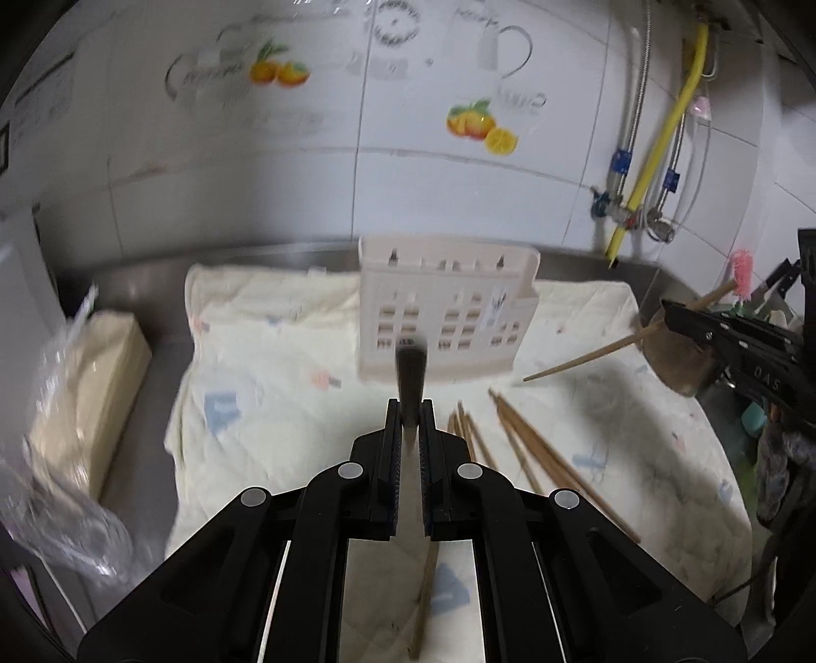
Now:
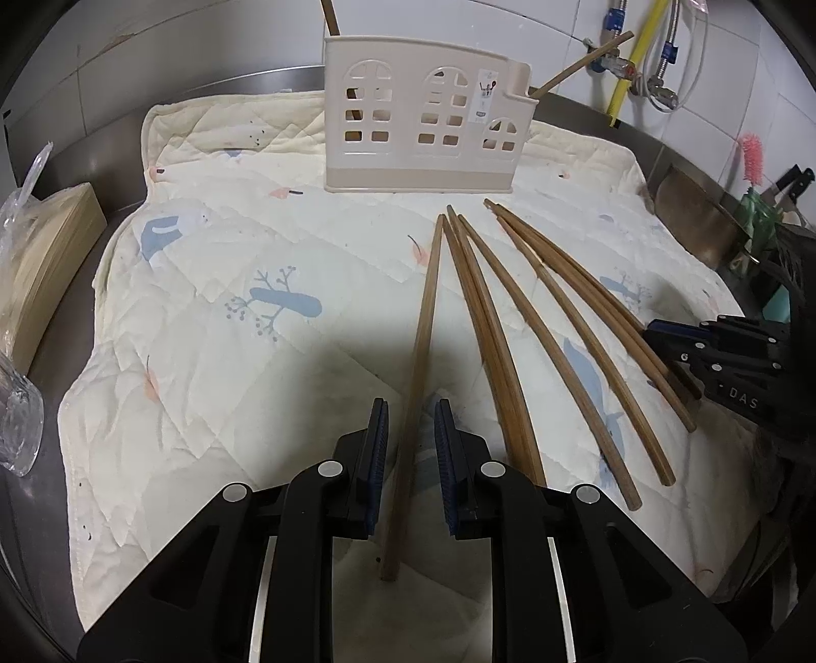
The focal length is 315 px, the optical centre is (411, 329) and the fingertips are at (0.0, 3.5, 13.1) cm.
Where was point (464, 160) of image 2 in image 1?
[474, 356]
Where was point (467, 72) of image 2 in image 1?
[482, 291]
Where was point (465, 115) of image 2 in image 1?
[478, 324]
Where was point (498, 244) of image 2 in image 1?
[494, 438]
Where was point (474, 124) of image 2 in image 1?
[485, 329]
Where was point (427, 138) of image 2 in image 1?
[445, 344]
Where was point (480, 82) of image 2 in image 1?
[493, 298]
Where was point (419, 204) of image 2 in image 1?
[435, 397]
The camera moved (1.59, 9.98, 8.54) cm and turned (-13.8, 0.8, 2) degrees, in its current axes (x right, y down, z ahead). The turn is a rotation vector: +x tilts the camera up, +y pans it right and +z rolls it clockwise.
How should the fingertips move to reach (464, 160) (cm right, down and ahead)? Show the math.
In image 1: (474, 356)
Lens distortion: too large to triangulate
Depth ≈ 25.7 cm
Right of the camera ≈ 4.9 cm
Down from the camera ≈ -15.6 cm
Offset = (right, down, depth) - fingertips = (4.9, -15.6, 25.7) - (0.0, 3.5, 13.1) = (4.9, -19.1, 12.6) cm
If I closed now, would that point be between the fingertips? no
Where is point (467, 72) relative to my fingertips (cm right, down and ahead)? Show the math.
In image 1: (482, 291)
Lens distortion: too large to triangulate
Depth ≈ 18.6 cm
Right of the camera ≈ 4.5 cm
Down from the camera ≈ -20.6 cm
Offset = (right, down, depth) - fingertips = (4.5, -20.6, 18.6) - (0.0, 3.5, 13.1) = (4.5, -24.1, 5.5) cm
If I closed now, would that point be between the fingertips? no
